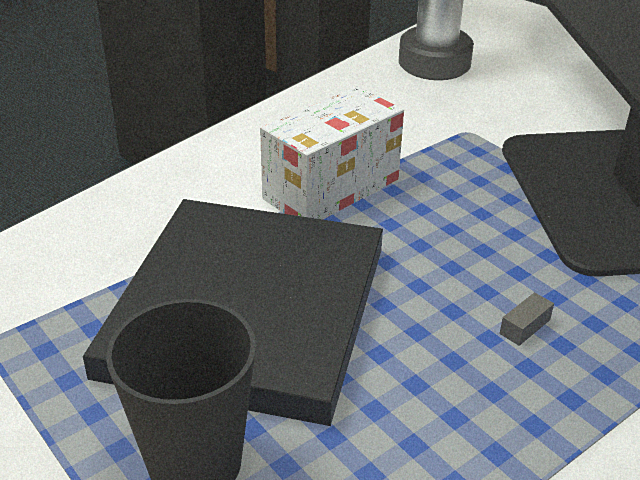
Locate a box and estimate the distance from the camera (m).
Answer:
(271, 287), 0.656 m

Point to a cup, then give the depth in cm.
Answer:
[185, 368], 54.8 cm

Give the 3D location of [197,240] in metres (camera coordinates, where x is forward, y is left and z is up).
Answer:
(0.702, 0.100, 0.000)

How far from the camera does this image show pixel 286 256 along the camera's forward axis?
687 mm

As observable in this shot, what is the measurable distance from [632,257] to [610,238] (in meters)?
0.028

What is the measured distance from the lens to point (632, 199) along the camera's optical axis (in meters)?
0.783

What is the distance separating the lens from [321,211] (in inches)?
29.99

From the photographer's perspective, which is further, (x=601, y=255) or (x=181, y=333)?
(x=601, y=255)

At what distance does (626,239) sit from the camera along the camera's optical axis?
736mm

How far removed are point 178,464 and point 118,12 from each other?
171.9 cm

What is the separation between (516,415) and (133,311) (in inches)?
11.21

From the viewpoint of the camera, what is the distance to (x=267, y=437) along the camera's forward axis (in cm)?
57.2

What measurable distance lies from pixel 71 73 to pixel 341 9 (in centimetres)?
111.3

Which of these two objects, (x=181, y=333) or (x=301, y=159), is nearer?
(x=181, y=333)

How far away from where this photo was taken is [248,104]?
81.85 inches

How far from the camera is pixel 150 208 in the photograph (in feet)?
2.573

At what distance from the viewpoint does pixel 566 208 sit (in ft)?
2.533

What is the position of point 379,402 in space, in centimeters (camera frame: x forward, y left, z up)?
(59.8, -4.2, -11.4)

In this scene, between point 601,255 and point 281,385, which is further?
point 601,255
